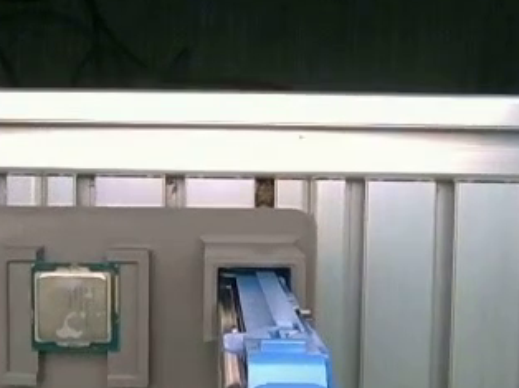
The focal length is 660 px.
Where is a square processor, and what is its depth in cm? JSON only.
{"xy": [75, 296], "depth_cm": 27.1}
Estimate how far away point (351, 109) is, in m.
0.286
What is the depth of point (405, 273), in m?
0.289
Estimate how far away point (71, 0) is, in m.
1.097
